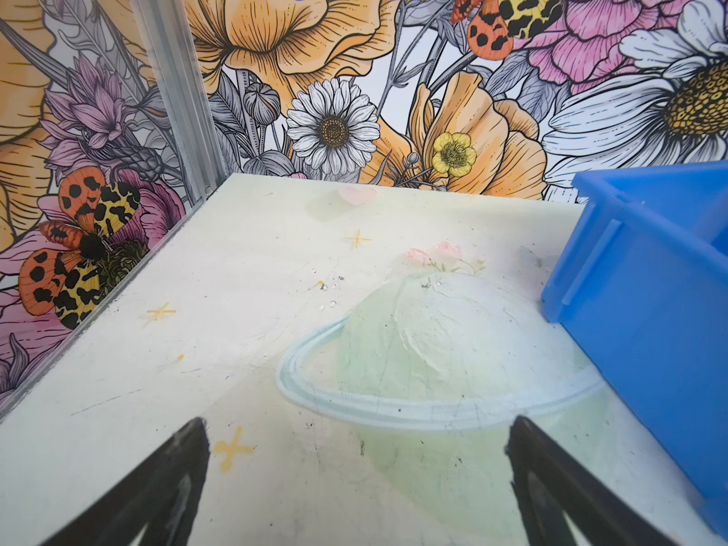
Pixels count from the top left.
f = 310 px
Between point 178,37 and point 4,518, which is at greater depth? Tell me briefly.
point 178,37
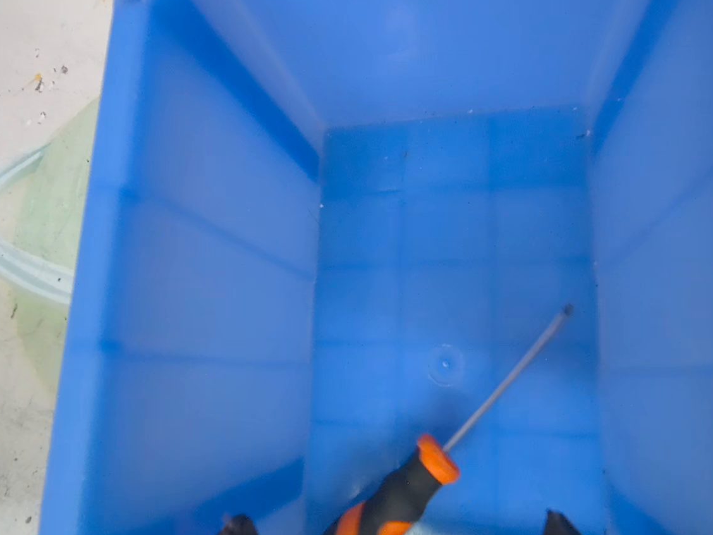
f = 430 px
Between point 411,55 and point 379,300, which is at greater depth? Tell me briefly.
point 379,300
